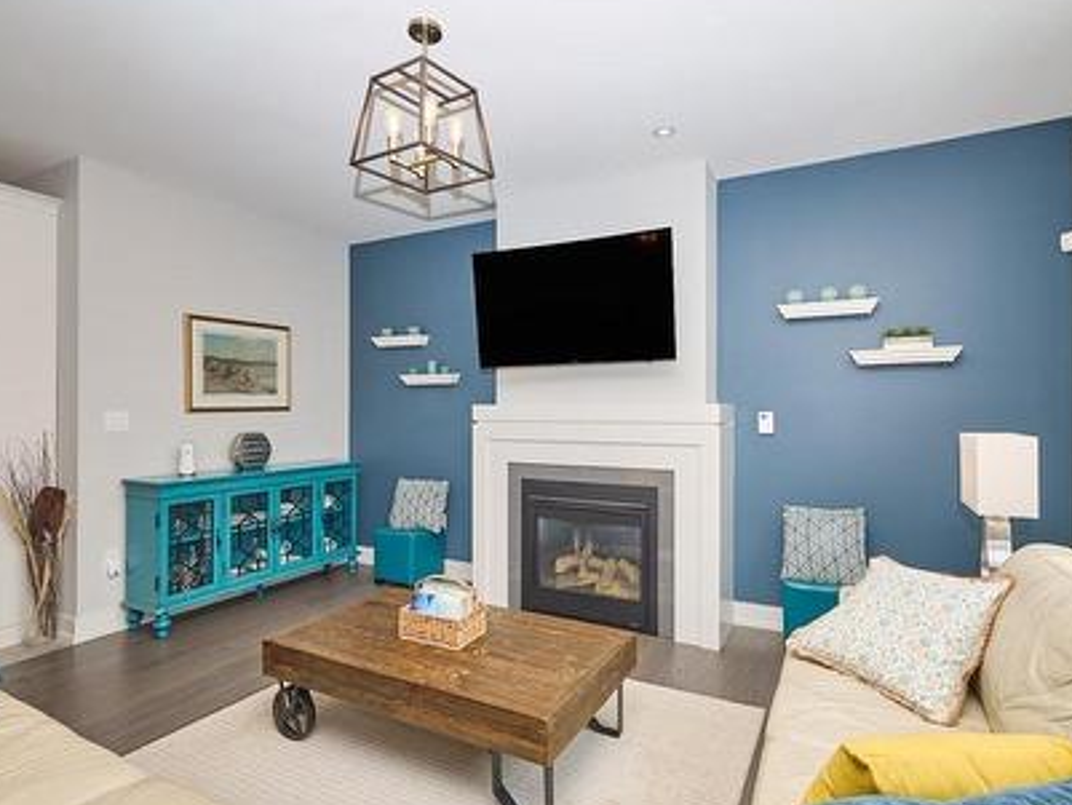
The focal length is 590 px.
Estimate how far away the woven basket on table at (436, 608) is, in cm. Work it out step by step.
Opposite edges: (396, 617), (487, 617)
Real span ≈ 32.5 cm
Span in pixels = 487 − 396 = 91 px
Depth = focal length × real span ÷ span in pixels = 590 × 32.5 ÷ 91 = 210.7 cm
